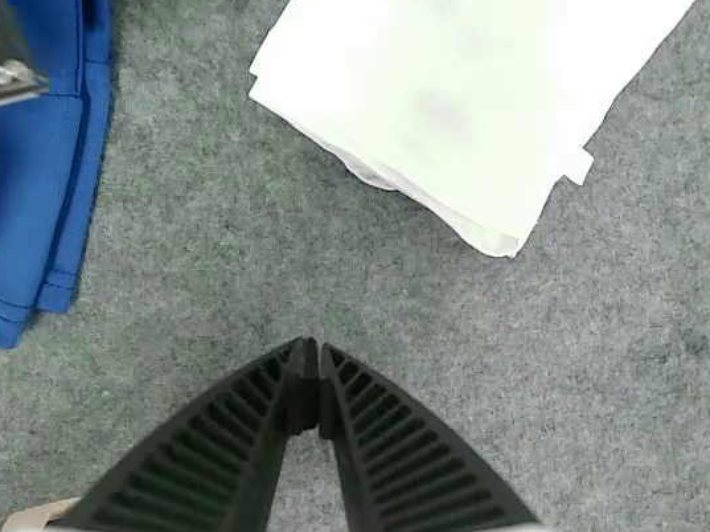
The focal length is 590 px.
Query: Checking: how far is pixel (590, 62) from my camera right now? (Unit: centimetres) Return JSON.
Result: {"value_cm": 25.4}
Query: what depth is pixel (649, 352) at
(Unit: centimetres) Return JSON.
Result: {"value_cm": 29.8}
Query: Does pixel (263, 336) fall at a range of less than 17 cm from the camera? Return JSON.
Result: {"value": false}
Query: What's the distance between pixel (590, 62) and pixel (20, 522)? (Unit: centimetres) Return JSON.
Result: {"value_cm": 31.1}
Query: What's the depth of pixel (594, 332) in this frame? (Unit: centimetres) Return JSON.
Result: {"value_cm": 29.2}
Query: Please tell me the depth of pixel (20, 522) as seen from the camera. (Unit: centimetres) Return JSON.
Result: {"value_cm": 25.5}
Query: What's the distance to pixel (97, 420) from the camera position? (Unit: centimetres) Return JSON.
Result: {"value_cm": 25.6}
Query: How far is pixel (263, 336) to pixel (594, 332)? (Unit: centimetres) Return JSON.
Result: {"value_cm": 16.0}
